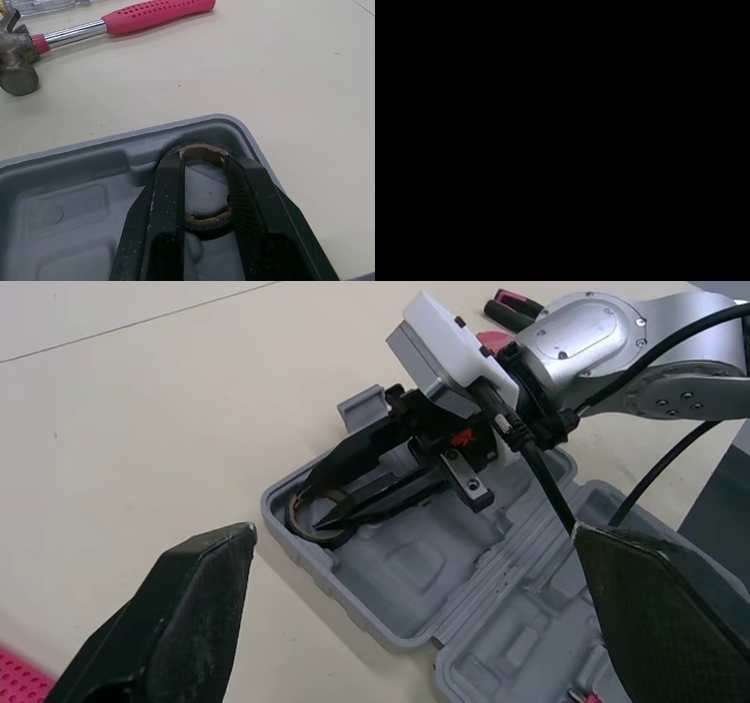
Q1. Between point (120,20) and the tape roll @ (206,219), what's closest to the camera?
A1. The tape roll @ (206,219) is closest.

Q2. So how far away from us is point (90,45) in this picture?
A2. About 17.8 centimetres from the camera.

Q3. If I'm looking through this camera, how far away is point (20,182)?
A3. It's about 9.6 centimetres away.

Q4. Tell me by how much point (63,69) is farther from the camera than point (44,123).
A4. 2.8 centimetres behind.

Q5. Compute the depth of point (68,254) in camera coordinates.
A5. That's 9.1 centimetres.

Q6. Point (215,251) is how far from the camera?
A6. Close to 8.8 centimetres.

